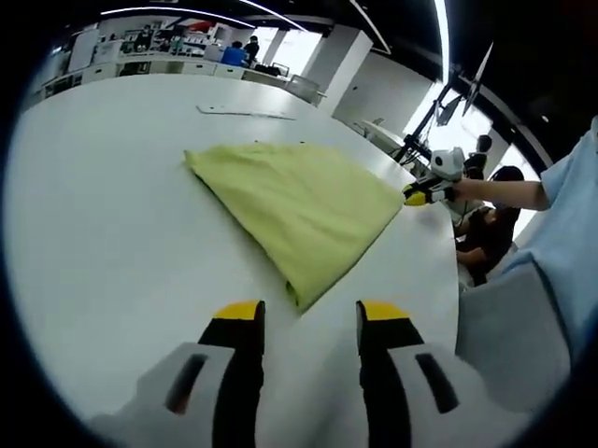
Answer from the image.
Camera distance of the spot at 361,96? ~409.8 cm.
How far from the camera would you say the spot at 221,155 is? ~21.1 cm.
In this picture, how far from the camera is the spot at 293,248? ~16.4 cm.
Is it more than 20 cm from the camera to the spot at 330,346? No.
